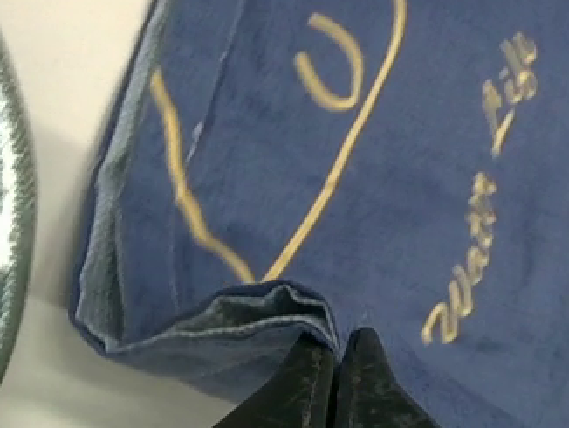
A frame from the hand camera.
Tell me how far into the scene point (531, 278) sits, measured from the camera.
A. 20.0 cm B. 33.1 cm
B.
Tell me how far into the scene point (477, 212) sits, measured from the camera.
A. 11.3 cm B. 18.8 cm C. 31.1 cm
C.
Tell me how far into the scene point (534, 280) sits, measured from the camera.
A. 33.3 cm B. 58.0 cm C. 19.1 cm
A.
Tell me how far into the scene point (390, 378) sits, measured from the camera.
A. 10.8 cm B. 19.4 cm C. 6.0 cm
A.
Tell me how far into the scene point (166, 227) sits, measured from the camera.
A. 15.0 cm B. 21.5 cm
B.
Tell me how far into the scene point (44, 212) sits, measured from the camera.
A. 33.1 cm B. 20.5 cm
B.
